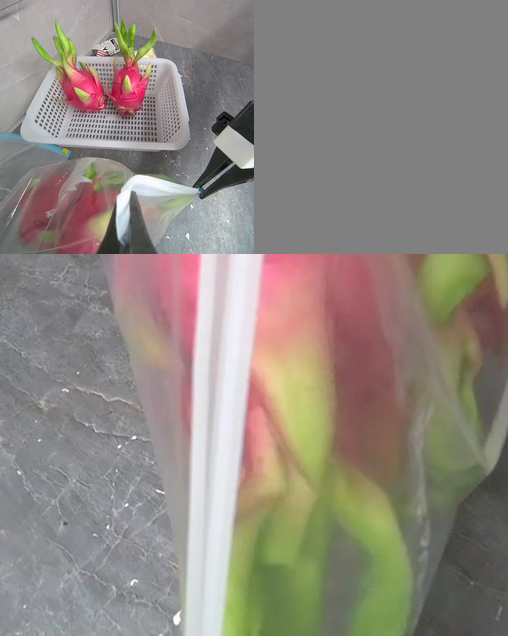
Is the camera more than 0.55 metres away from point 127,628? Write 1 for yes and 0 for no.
0
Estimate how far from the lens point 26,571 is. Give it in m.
0.24 metres
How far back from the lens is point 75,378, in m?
0.31 metres
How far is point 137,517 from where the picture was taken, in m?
0.26 metres
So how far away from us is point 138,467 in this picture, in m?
0.27 metres
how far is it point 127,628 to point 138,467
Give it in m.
0.08 metres
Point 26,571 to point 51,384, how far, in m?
0.12 metres
